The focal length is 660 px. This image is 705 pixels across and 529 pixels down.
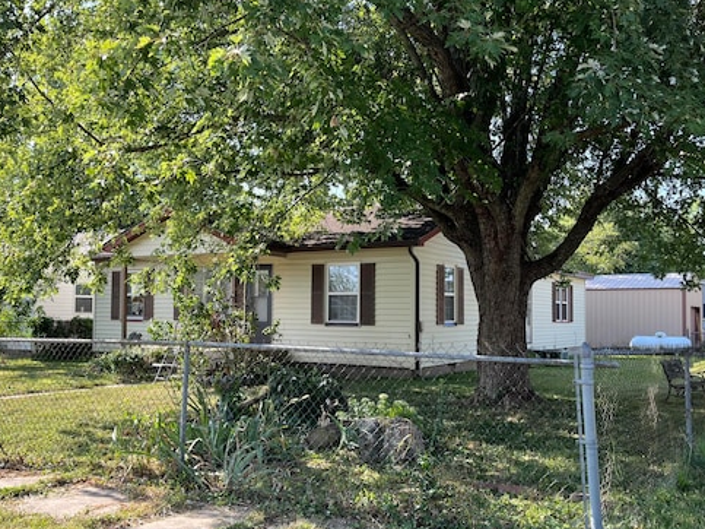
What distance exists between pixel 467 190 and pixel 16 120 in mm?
5516

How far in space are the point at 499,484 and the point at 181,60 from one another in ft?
16.1

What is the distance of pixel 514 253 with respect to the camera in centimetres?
1039

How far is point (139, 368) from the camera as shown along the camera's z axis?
1470 centimetres

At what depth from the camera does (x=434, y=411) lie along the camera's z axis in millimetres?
8433

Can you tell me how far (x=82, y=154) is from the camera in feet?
28.3

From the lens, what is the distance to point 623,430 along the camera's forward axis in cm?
825

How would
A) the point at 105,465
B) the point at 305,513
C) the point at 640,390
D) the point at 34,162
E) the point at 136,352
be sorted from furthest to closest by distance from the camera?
1. the point at 136,352
2. the point at 640,390
3. the point at 34,162
4. the point at 105,465
5. the point at 305,513

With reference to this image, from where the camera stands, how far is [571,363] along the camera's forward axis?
4.26m

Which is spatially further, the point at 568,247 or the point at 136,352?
the point at 136,352

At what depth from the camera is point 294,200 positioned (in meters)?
11.2

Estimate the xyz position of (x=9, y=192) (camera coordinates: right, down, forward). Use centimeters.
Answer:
(-474, -99, 917)

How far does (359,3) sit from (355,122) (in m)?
1.14

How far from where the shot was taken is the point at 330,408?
7539 mm

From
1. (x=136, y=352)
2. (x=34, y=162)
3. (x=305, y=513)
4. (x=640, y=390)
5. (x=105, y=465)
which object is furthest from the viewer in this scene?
(x=136, y=352)

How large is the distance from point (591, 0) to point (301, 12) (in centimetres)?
297

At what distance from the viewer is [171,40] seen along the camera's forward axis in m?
5.69

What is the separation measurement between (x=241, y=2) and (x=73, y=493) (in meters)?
4.33

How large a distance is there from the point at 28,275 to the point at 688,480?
8883mm

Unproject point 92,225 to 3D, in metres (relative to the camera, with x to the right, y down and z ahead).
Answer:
(-3.87, -0.57, 9.85)

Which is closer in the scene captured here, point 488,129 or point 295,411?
point 295,411

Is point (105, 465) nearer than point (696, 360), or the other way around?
point (105, 465)

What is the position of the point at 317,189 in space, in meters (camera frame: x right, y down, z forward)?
(-0.57, -1.21, 10.74)
